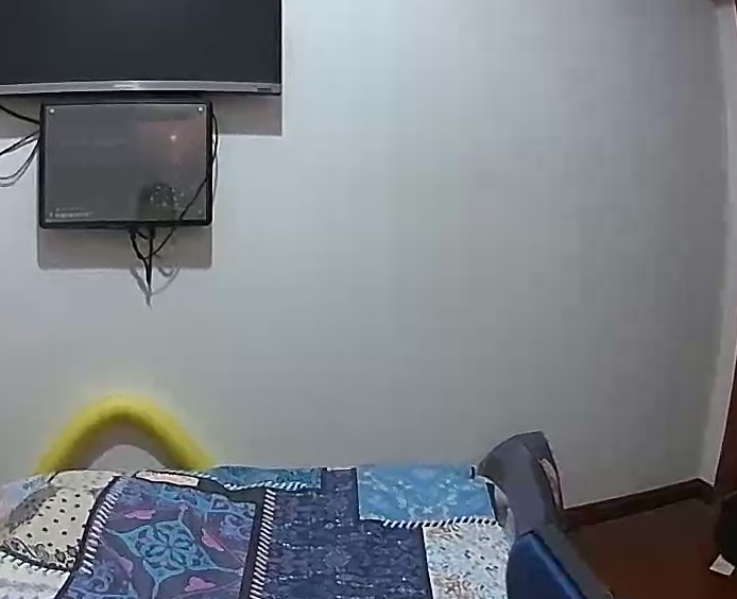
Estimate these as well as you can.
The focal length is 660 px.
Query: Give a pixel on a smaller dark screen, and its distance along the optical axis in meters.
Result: (125, 167), 1.36 metres
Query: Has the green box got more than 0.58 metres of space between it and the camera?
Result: Not in frame
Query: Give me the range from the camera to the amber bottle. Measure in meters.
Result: No amber bottle in this image
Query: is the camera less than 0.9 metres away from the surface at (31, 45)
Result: No
